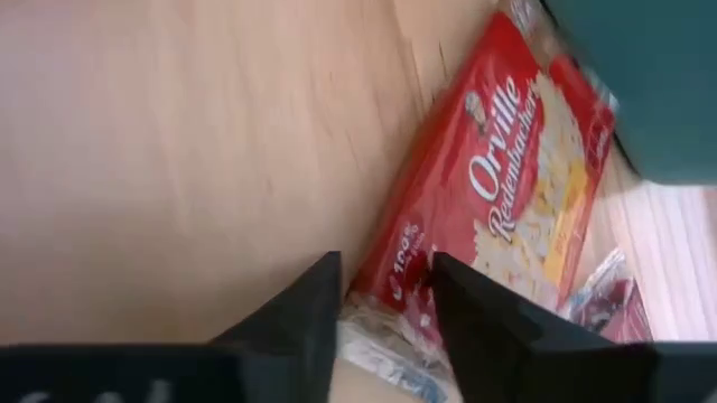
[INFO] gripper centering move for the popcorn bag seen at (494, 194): 3.8 centimeters right / 1.4 centimeters up
